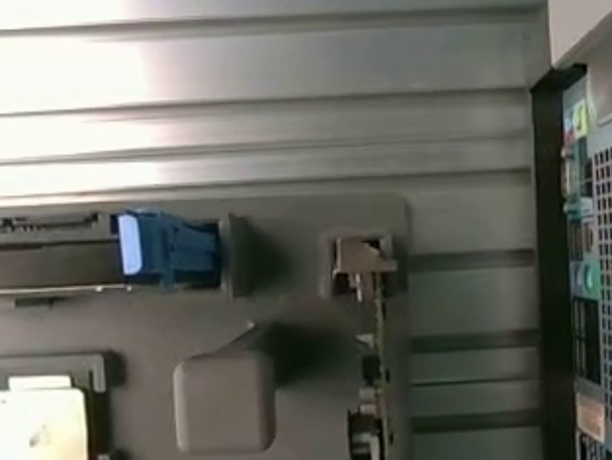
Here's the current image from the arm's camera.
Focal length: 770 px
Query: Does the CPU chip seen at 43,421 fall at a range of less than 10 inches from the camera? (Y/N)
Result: N
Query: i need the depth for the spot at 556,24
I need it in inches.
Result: 12.3
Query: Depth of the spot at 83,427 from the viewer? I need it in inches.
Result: 14.1
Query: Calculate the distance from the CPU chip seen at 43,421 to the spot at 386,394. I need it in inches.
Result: 6.6
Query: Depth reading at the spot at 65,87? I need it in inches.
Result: 15.3
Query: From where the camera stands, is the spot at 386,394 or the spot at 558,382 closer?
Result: spot at 386,394
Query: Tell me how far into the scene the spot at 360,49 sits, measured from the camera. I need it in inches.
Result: 14.9
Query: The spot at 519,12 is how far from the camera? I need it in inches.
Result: 14.7
